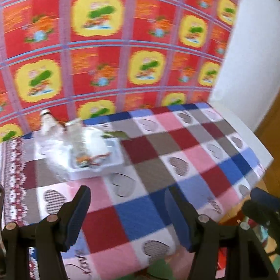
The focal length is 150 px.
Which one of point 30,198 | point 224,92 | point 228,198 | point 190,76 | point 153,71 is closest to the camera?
point 30,198

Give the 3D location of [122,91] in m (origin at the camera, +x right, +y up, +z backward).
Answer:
(-0.049, 0.138, -0.409)

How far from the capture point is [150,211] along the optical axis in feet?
0.850

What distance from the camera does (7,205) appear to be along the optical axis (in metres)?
0.196

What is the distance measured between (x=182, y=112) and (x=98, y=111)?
0.284 meters

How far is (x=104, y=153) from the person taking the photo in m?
0.285

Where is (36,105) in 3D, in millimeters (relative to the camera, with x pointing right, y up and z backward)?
(-256, 91, -305)

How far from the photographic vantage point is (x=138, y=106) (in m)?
0.478

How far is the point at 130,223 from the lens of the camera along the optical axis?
0.237 meters

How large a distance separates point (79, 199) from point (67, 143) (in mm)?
251

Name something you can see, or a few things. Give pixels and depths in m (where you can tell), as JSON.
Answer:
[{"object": "checked heart-patterned tablecloth", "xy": [157, 169], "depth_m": 0.330}, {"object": "crumpled clear plastic wrapper", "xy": [52, 144]}, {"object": "white rectangular foam tray", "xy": [96, 164], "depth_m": 0.282}, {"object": "red-and-yellow patterned wall cloth", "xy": [94, 56], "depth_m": 0.299}]

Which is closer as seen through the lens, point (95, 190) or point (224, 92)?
point (95, 190)

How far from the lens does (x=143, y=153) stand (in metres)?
0.355

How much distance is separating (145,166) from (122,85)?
22.8cm

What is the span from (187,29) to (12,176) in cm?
59.6

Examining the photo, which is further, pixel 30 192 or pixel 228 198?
pixel 228 198

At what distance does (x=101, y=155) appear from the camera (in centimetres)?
28.2

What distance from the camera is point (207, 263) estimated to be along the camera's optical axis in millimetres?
41
